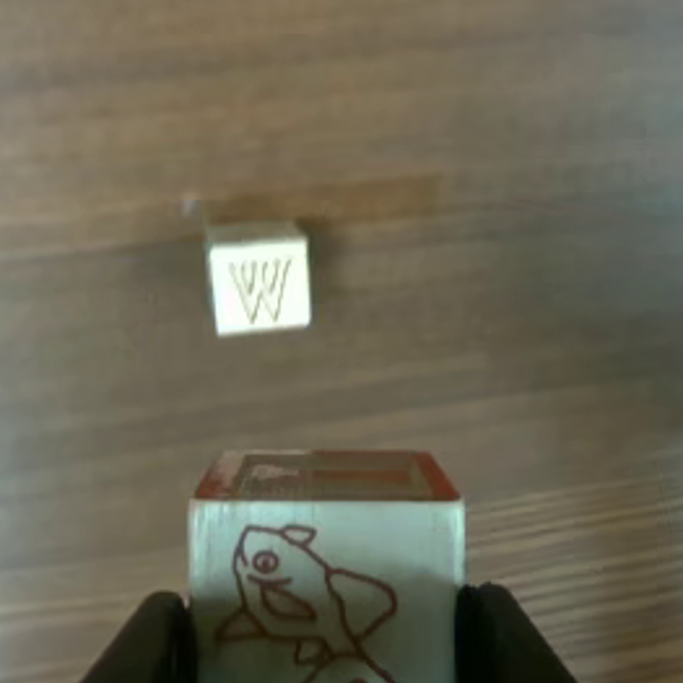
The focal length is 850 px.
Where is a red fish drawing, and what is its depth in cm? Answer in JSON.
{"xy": [315, 606], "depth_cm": 9.3}
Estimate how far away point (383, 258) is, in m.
0.302
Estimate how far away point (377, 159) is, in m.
0.289
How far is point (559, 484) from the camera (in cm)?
35.1
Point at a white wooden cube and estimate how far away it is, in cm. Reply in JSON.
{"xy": [258, 253], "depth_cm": 26.2}
